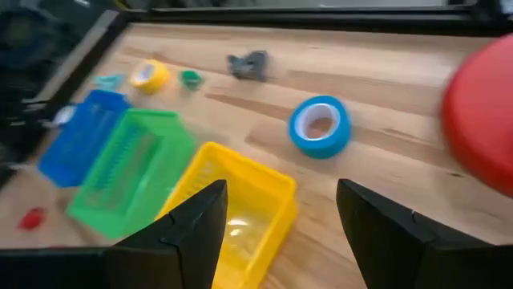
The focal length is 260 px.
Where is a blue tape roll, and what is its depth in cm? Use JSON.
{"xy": [323, 107], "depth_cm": 26.8}
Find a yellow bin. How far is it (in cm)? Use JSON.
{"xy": [262, 207], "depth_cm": 27.1}
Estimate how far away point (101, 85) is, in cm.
56.8
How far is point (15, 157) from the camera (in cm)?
55.5
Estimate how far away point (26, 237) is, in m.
0.43
